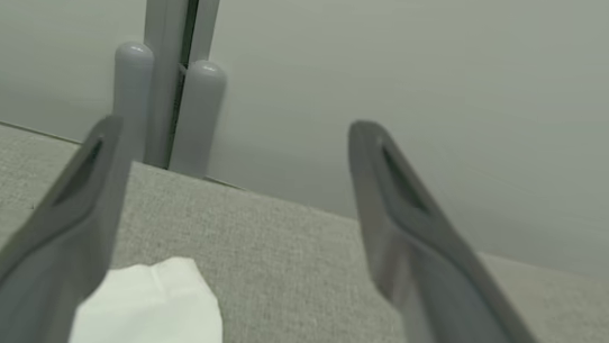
What is the depth value of the surface at 62,202? Don't use digits. -> Eight centimetres.
I'd like to know the distance between the surface at 271,141 and the surface at 236,144. Don't use digits. -> Four centimetres.
So is the surface at 299,71 further from the camera than 100 centimetres, would you say? -> No.
